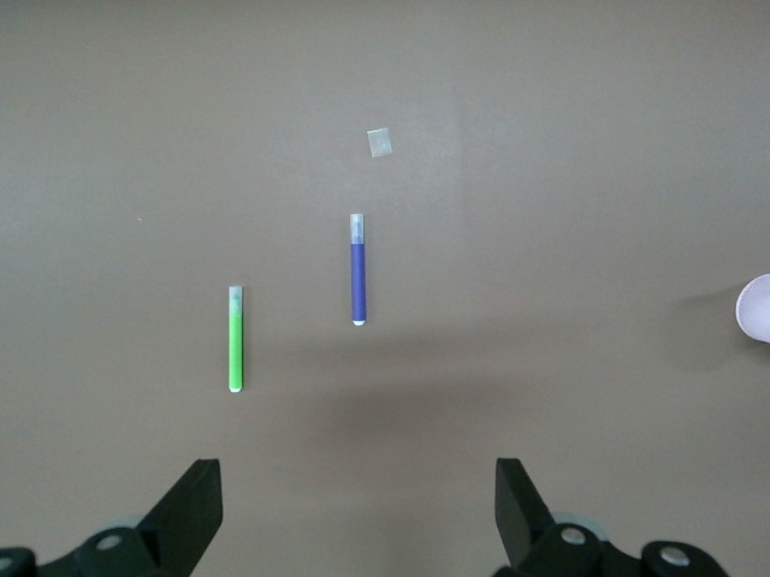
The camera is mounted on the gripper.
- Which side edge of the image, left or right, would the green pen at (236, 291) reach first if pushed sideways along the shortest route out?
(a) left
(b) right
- (a) left
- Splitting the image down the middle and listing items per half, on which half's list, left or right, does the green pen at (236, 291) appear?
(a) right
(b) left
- (b) left
